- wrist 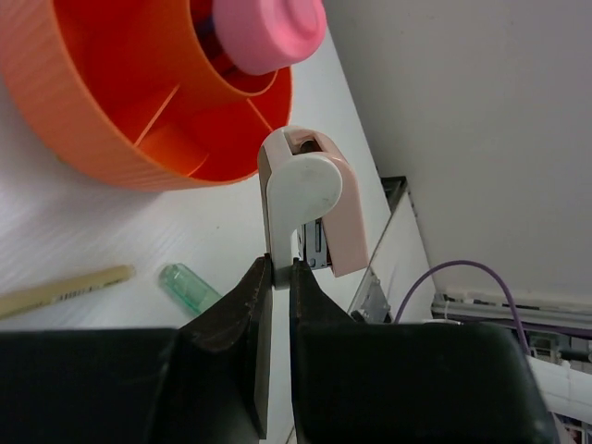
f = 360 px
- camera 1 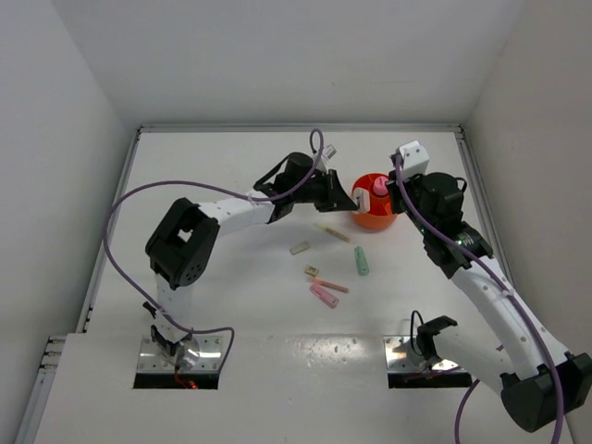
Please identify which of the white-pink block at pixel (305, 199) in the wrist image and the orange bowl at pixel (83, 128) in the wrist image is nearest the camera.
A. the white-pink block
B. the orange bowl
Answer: A
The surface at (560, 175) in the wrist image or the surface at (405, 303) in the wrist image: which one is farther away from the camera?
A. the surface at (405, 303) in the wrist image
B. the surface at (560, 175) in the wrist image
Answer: A
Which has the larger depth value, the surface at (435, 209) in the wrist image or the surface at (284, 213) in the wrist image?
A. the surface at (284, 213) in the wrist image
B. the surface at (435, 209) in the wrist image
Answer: B
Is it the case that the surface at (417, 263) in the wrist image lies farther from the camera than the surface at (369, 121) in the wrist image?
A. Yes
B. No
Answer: A
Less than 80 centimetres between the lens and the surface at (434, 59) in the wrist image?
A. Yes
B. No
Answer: A
